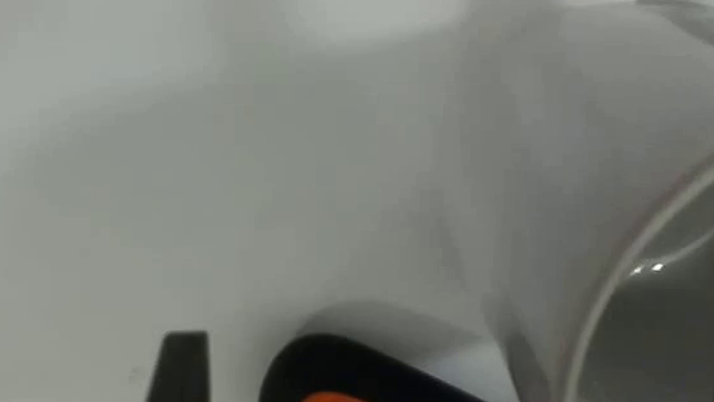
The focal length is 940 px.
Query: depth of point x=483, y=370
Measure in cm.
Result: 27.2
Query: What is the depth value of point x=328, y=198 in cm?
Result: 25.2
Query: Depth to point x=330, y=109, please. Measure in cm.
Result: 24.4
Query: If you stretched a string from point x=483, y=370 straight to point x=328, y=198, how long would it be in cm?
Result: 6.9
